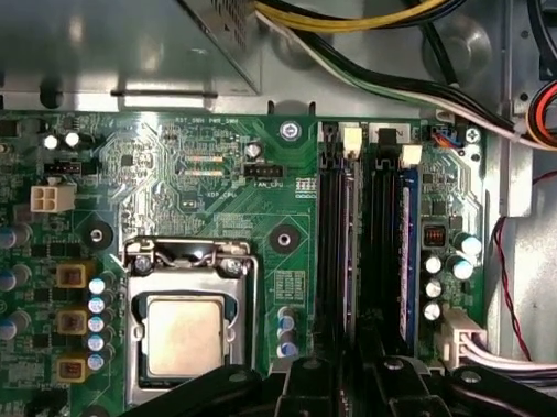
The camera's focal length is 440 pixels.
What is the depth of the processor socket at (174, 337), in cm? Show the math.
Actual span ≈ 3.1 cm
Edge pixels: (144, 337), (225, 337)
Apparent span = 225 - 144 = 81 px
Distance from the camera = focal length × actual span / apparent span = 440 × 3.1 / 81 = 16.8 cm
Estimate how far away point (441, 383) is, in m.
0.096
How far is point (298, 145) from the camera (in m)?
0.174
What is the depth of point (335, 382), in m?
0.101
